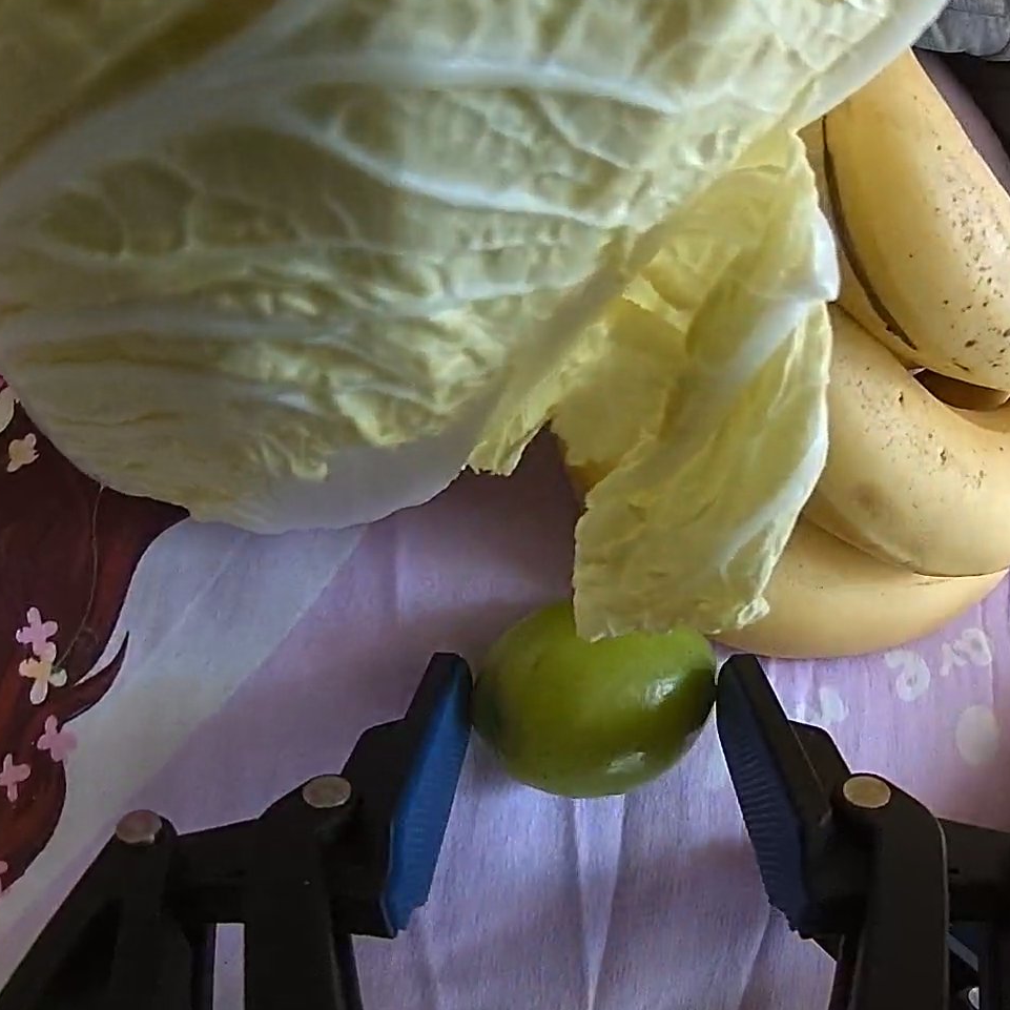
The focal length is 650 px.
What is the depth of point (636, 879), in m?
0.12
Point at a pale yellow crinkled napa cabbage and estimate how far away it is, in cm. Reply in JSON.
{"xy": [379, 130], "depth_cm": 2.8}
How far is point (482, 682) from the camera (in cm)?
11.6
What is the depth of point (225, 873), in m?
0.06
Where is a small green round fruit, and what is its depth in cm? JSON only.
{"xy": [599, 703], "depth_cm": 10.7}
